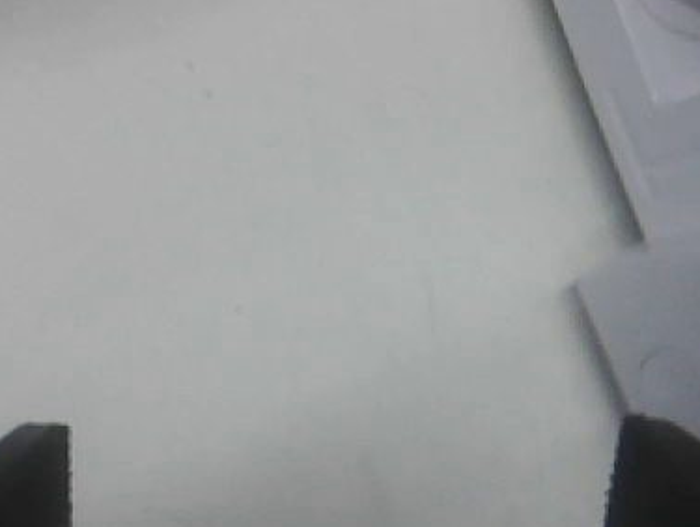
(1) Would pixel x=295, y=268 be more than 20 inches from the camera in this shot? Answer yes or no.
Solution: No.
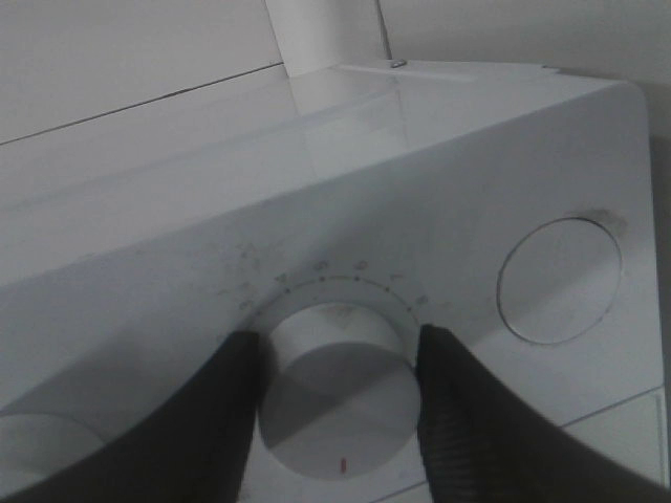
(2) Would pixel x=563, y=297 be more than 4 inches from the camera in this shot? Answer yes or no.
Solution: Yes.
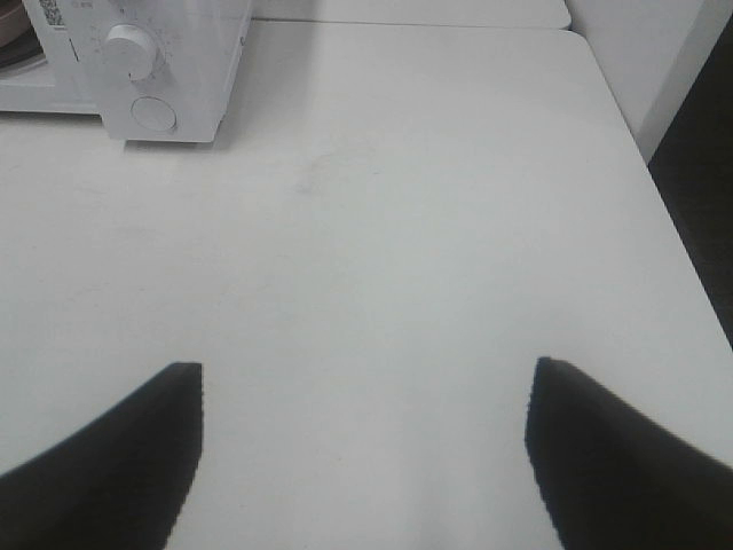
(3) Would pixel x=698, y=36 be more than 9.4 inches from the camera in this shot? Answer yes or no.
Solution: Yes.
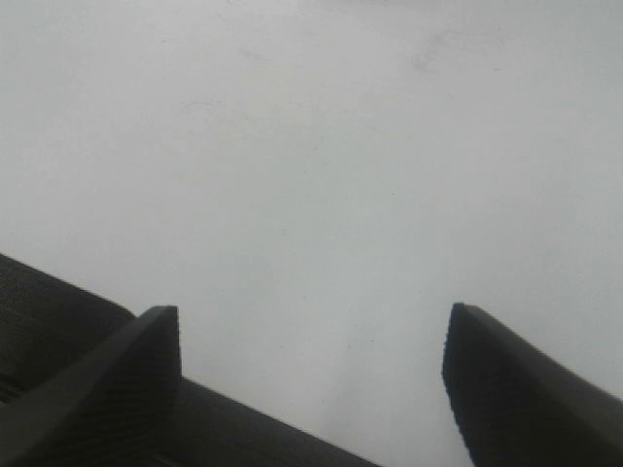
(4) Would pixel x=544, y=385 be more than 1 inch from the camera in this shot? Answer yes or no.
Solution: Yes.
